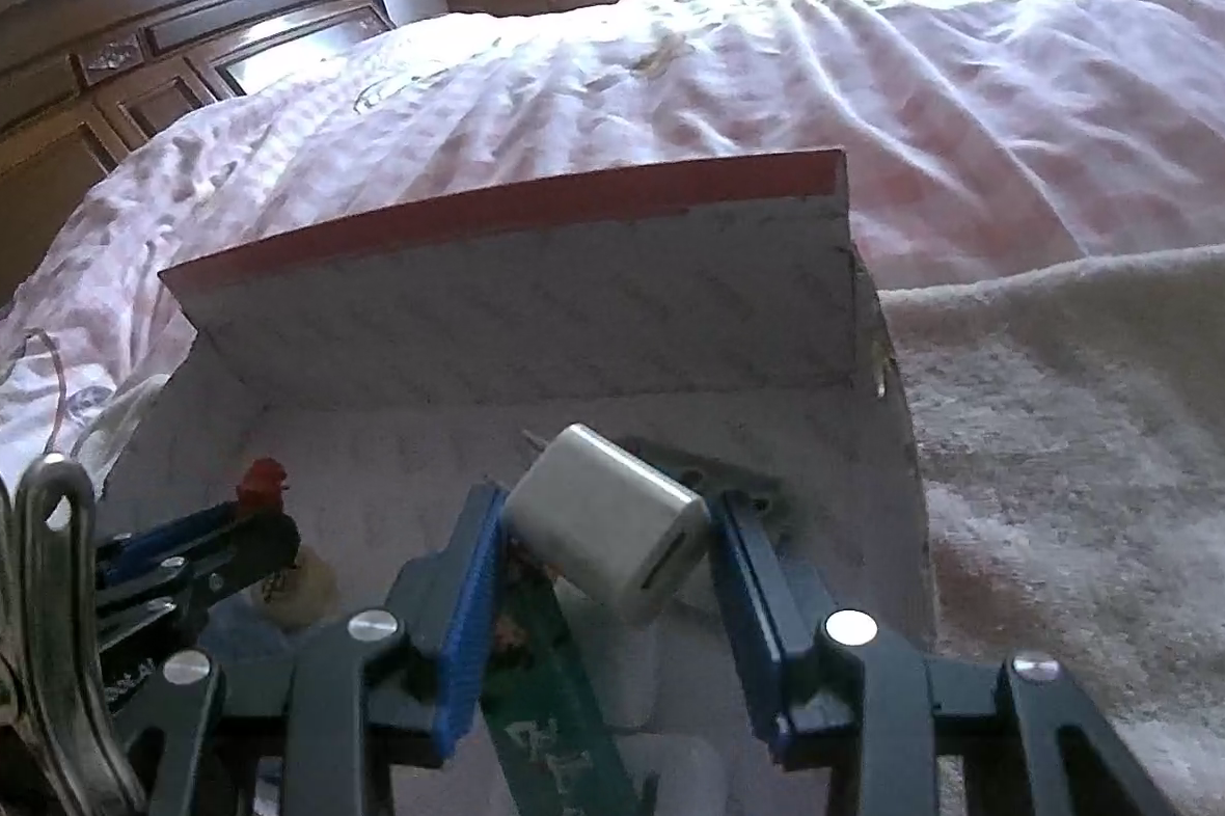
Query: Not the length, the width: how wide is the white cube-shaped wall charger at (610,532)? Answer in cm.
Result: The width of the white cube-shaped wall charger at (610,532) is 3.4 centimetres.
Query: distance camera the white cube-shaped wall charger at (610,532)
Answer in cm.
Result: Measured from the camera, the white cube-shaped wall charger at (610,532) is 10.2 centimetres away.
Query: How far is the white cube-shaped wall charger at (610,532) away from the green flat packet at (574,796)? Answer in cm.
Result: The actual distance between the white cube-shaped wall charger at (610,532) and the green flat packet at (574,796) is close to 5.6 centimetres.
